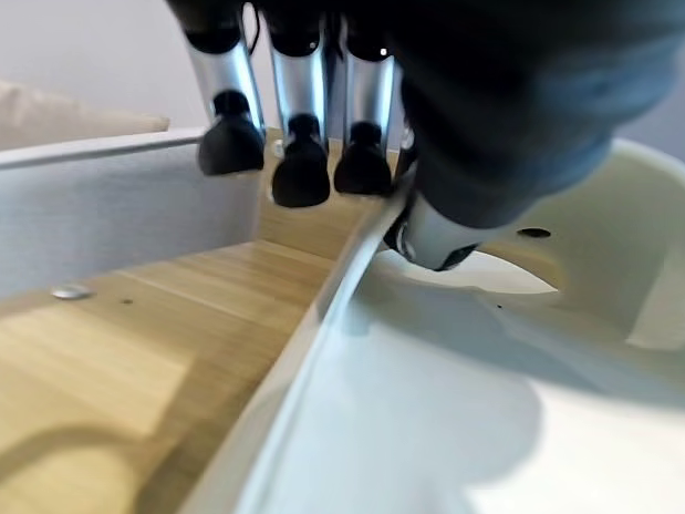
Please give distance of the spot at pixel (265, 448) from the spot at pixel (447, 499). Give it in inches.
About 2.3 in, straight-line.
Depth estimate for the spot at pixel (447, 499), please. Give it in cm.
Close to 10.4 cm.
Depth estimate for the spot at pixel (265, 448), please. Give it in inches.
That's 4.2 in.
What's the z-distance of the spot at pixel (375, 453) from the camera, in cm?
Around 11.3 cm.
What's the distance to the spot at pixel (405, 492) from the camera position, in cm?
It's about 10.4 cm away.
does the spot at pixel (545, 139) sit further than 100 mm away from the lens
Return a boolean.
false
